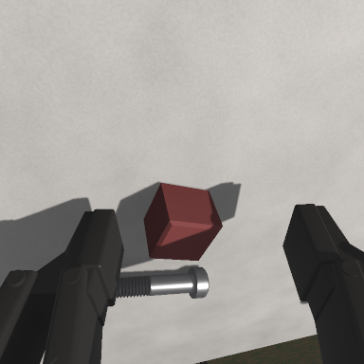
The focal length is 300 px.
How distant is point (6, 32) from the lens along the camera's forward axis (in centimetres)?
7.3

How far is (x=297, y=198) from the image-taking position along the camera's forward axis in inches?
5.54

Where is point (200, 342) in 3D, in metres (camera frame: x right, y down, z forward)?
(0.015, 0.129, 0.241)

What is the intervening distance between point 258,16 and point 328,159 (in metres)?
0.07

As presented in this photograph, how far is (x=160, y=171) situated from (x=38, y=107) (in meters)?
0.04

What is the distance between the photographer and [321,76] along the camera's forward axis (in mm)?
99

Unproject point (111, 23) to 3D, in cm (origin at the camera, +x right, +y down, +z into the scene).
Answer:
(-1.8, -4.0, 7.6)

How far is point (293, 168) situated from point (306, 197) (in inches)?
0.92

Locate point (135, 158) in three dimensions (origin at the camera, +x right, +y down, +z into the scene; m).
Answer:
(-0.016, -0.008, 0.106)

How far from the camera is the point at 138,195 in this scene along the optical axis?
0.386ft

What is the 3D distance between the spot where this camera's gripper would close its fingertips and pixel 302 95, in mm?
58

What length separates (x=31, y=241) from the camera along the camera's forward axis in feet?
0.40

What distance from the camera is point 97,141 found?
9.8 cm

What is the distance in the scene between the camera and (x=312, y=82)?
10.0 cm

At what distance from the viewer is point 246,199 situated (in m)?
0.13

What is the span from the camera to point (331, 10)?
8.5cm

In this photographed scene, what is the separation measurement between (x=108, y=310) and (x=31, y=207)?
9.2cm

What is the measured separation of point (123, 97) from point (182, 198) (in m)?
0.04
